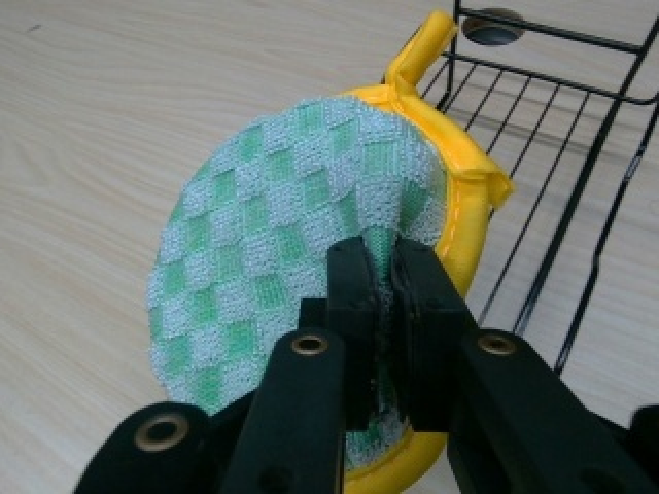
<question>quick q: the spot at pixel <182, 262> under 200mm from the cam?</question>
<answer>yes</answer>
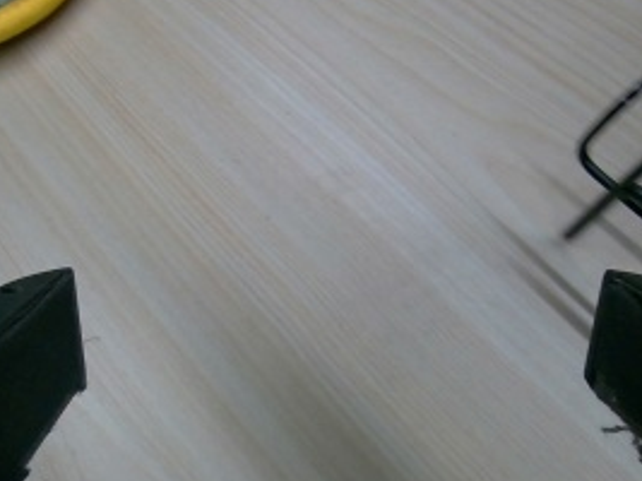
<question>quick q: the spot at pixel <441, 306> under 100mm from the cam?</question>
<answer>no</answer>
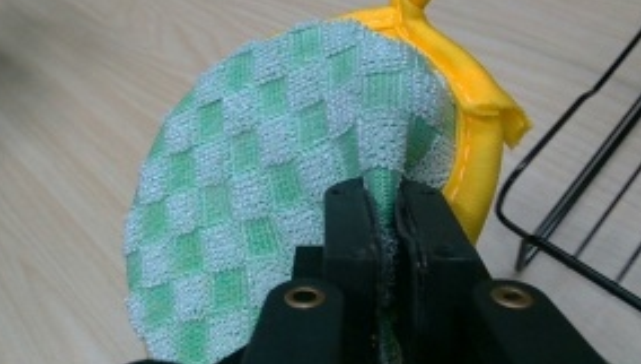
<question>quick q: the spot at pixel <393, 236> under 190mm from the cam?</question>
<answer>yes</answer>
